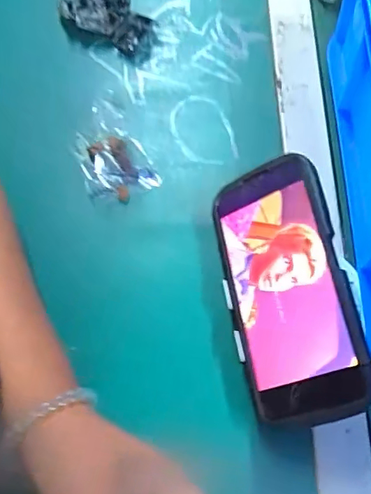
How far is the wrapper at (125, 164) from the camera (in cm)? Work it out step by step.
Edge pixels: (96, 137), (128, 201)
Physical size ≈ 5.8 cm
Size in the image = sqrt((128 - 96)^2 + (201 - 137)^2) = 72 px
Focal length ≈ 480 px
Distance from the camera = focal length * physical size / size in the image = 480 * 5.8 / 72 = 38.7 cm
